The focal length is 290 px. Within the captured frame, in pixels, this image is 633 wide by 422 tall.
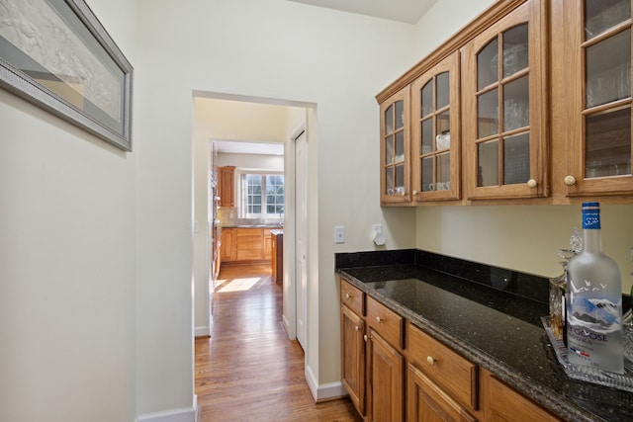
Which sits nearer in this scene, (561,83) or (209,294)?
(561,83)

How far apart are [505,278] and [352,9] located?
196cm

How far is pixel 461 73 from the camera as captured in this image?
4.50 feet

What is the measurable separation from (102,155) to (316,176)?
1187mm

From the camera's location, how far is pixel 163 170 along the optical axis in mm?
1762

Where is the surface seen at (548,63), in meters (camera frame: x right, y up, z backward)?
(0.78, 0.50, -0.99)

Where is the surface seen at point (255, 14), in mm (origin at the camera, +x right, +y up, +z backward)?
(-392, 1270, -1891)

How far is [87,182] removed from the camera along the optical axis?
3.75ft

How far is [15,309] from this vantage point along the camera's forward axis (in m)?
0.76

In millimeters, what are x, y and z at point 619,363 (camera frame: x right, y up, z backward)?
(744, -374, -719)

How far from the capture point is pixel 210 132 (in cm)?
298

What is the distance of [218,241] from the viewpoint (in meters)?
5.29

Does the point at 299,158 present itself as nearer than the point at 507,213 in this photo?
No

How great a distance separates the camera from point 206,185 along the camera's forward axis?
9.80ft

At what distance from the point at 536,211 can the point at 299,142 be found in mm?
2032

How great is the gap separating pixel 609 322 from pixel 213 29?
2.24 m

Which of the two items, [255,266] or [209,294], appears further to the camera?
[255,266]

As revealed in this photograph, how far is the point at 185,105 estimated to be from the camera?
1.79 m

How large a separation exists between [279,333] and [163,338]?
155cm

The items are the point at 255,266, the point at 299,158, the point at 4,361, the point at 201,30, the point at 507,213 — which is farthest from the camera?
the point at 255,266

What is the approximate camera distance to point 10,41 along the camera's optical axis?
0.70 metres

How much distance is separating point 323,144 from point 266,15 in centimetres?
91

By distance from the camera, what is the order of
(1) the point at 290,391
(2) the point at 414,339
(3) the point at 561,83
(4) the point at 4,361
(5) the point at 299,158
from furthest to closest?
(5) the point at 299,158 → (1) the point at 290,391 → (2) the point at 414,339 → (3) the point at 561,83 → (4) the point at 4,361
